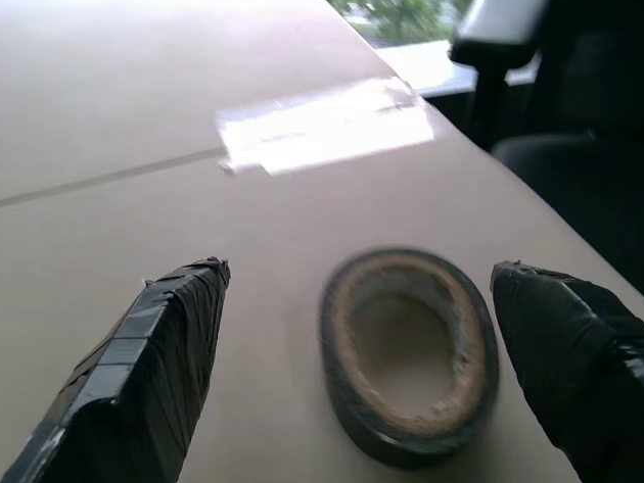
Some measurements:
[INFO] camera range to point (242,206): 7.5 inches
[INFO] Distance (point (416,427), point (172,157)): 7.4 inches
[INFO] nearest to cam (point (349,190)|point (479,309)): point (479,309)
